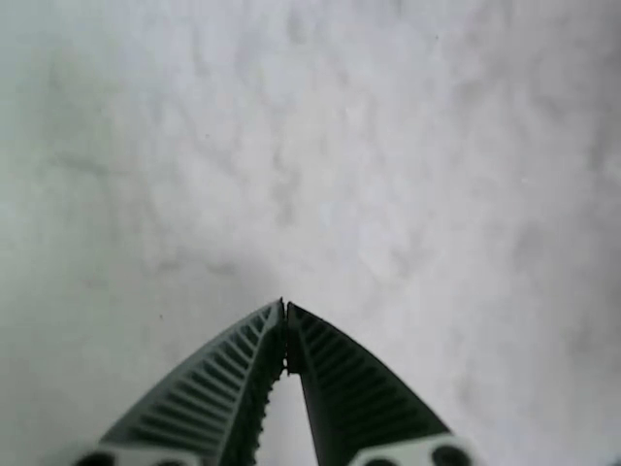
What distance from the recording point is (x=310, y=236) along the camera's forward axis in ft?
0.48

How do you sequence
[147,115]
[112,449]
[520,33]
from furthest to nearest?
1. [147,115]
2. [520,33]
3. [112,449]

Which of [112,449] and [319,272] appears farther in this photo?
[319,272]

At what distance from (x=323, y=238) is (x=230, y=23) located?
0.08 m

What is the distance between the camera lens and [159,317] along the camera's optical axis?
0.16m

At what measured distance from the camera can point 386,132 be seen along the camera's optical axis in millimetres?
140

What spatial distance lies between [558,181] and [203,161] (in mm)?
113

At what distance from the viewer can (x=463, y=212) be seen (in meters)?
0.14

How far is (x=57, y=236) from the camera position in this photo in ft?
0.53

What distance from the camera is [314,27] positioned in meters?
0.14

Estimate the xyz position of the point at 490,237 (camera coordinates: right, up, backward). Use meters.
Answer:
(0.056, -0.001, -0.137)

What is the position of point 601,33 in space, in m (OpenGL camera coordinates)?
(0.085, 0.058, -0.127)

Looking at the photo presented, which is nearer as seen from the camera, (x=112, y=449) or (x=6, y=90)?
(x=112, y=449)

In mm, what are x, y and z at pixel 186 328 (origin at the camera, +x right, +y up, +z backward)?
(-44, -34, -156)

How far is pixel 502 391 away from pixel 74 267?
0.506ft

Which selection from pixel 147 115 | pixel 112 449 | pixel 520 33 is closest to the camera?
pixel 112 449

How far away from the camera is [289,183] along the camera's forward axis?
0.15m

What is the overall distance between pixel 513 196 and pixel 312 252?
6.5 centimetres

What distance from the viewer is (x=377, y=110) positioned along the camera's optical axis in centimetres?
14.0

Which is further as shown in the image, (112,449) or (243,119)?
(243,119)

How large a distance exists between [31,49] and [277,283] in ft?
0.40

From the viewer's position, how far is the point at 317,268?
5.78 inches

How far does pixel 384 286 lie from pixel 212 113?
0.270 ft
